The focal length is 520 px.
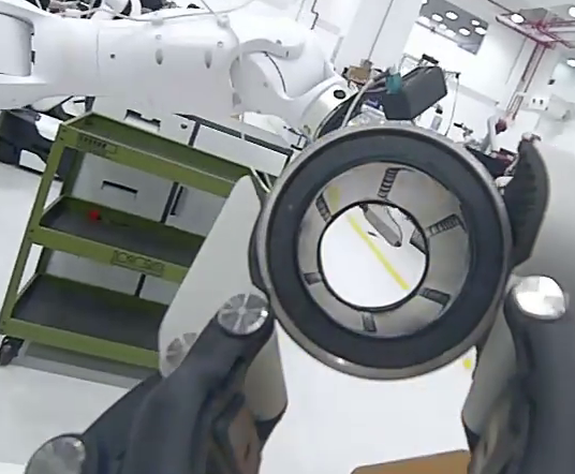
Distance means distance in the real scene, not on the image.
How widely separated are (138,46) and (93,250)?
116.5cm

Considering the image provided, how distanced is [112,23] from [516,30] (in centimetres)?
646.5

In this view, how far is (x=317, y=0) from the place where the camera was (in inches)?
241.38

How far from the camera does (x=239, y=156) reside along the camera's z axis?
1778 mm

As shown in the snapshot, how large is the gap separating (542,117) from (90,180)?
5.72 metres

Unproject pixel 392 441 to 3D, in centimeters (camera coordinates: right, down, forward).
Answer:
(36.6, 72.9, 186.8)

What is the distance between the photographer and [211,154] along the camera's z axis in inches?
69.38

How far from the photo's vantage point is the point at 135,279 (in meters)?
1.95

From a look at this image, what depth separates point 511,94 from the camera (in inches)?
234.20

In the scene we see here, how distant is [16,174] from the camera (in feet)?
9.64

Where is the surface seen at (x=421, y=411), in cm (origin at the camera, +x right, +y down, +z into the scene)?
(53.2, 70.8, 209.7)

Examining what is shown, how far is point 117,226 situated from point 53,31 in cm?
126.5

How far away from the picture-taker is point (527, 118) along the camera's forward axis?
585.4 centimetres

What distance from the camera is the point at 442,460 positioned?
2.136 feet

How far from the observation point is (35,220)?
1.56 meters

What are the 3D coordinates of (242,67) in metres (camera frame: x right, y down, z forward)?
(-0.049, -0.176, 0.527)
